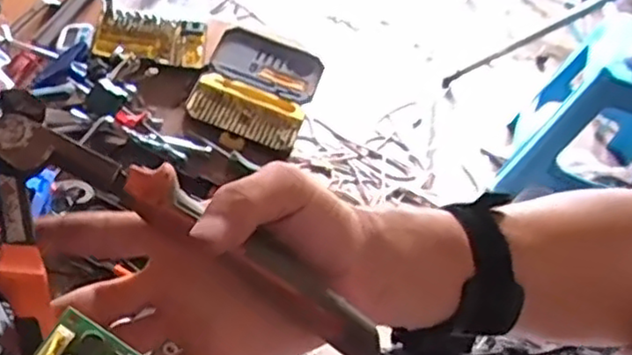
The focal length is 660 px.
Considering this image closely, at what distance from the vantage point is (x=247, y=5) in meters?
2.54

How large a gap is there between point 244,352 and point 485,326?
131 millimetres

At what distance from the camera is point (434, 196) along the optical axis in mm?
2156

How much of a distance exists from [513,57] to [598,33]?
1.694 feet

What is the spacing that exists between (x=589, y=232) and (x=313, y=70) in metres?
0.86

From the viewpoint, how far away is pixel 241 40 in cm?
118.6

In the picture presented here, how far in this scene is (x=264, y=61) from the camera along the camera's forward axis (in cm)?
116.9

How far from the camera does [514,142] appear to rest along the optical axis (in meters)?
2.42

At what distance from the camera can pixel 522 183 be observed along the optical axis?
2.20 m

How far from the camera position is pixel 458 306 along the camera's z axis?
349 millimetres

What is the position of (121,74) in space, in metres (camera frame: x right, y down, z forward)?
(-0.329, -0.173, 1.083)

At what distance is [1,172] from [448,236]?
0.22 metres

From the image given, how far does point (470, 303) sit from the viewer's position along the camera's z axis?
353 mm

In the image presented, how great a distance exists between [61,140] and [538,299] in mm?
261

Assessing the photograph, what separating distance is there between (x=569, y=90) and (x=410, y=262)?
2.23 meters

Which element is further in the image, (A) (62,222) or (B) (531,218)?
(B) (531,218)

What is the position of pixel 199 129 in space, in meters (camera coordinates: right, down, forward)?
(-0.193, -0.077, 1.067)

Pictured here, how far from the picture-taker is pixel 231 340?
0.30 m

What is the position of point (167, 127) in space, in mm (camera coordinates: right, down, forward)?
(-242, -81, 1049)
